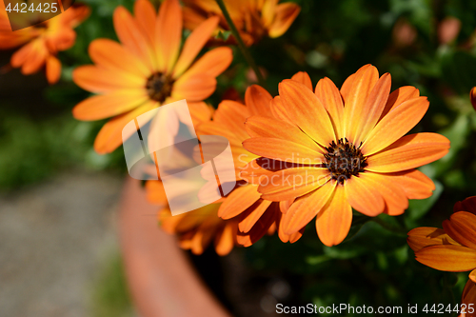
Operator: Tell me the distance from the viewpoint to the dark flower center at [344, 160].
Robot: ~0.196 meters.
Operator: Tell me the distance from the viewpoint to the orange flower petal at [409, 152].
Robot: ~0.177 meters.
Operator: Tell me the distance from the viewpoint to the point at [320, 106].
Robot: ~0.189 meters.
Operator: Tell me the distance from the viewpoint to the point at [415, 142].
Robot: ~0.178 meters.
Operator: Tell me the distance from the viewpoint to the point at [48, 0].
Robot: ~0.256 meters.
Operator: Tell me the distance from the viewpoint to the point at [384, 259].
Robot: ~0.241 meters.
